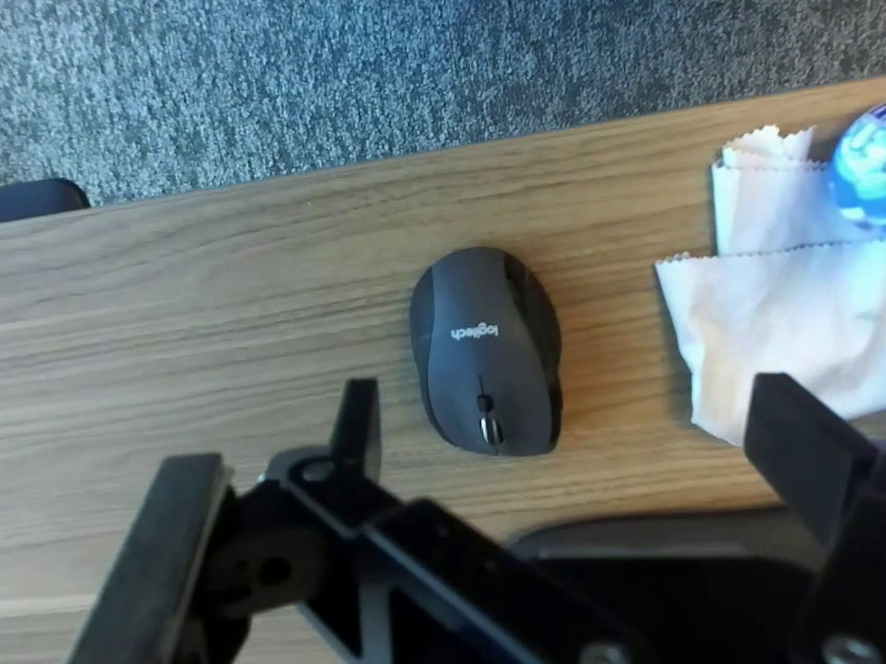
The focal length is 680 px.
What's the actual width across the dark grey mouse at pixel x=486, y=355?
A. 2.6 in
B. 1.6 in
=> A
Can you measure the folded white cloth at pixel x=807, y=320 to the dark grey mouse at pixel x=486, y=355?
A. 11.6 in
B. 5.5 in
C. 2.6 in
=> B
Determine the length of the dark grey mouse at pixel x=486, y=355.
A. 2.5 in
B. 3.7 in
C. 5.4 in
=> B
